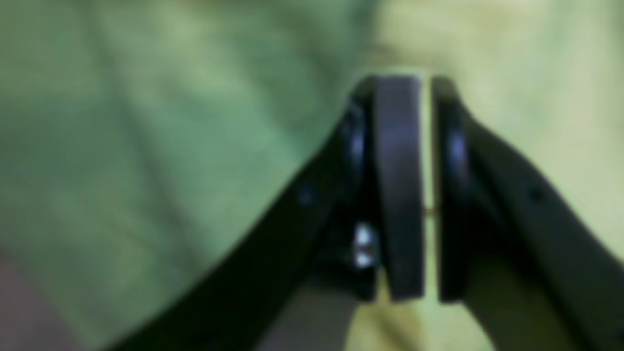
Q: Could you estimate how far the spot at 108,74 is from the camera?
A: 13.4 centimetres from the camera.
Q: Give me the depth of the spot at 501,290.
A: The depth is 7.8 centimetres.
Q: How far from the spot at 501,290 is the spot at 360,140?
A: About 3.6 centimetres.
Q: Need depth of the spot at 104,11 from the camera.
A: Approximately 13.0 centimetres.
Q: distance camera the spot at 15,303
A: Roughly 14.8 centimetres.
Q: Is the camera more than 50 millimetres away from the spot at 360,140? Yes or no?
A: yes
